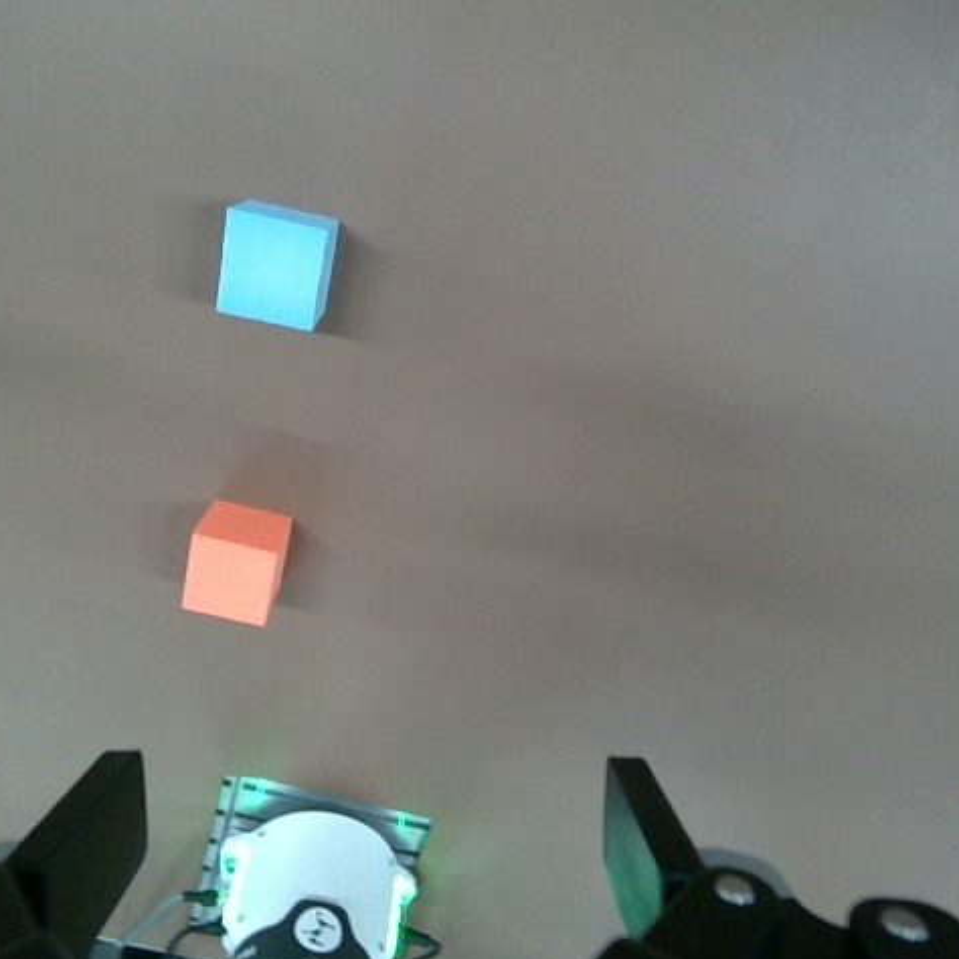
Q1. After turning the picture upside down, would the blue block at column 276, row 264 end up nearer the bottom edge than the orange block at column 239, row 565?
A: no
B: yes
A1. B: yes

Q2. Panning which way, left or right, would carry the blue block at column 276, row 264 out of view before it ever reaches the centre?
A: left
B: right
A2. B: right

